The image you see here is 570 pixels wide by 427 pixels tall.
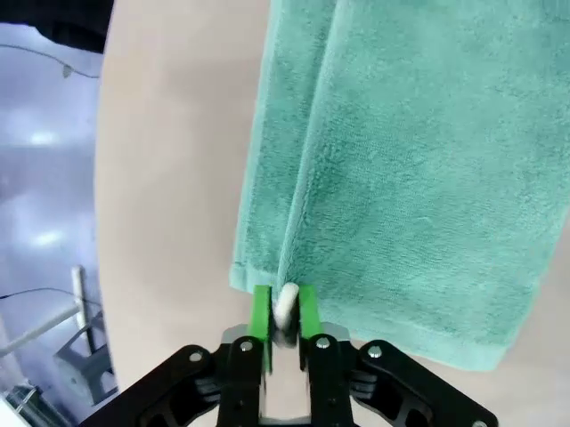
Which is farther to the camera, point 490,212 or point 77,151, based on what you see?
point 77,151

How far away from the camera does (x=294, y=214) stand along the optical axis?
0.184 meters

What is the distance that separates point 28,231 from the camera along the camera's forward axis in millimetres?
1660

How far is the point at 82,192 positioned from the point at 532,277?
1.737 m

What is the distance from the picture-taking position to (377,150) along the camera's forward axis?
164 millimetres

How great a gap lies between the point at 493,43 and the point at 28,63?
2311mm

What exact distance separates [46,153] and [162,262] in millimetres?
1806

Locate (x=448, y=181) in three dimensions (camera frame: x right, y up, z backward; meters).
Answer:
(0.087, 0.021, -0.156)

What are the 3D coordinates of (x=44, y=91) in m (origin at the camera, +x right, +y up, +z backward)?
(-1.371, 0.738, -1.380)

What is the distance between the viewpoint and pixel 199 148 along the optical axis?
19.4 cm

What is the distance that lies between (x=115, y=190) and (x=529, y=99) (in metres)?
0.281

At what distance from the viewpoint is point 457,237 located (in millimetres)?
161

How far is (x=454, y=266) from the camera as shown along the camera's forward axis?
164mm

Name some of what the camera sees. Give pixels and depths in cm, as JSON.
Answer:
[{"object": "towel", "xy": [409, 169], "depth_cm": 16.1}]

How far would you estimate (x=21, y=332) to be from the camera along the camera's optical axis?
1988 millimetres

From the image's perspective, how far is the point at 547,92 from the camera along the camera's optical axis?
0.126 meters

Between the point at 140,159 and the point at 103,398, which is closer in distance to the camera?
the point at 140,159

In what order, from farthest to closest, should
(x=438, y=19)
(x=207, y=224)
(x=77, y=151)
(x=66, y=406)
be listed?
(x=66, y=406) → (x=77, y=151) → (x=207, y=224) → (x=438, y=19)
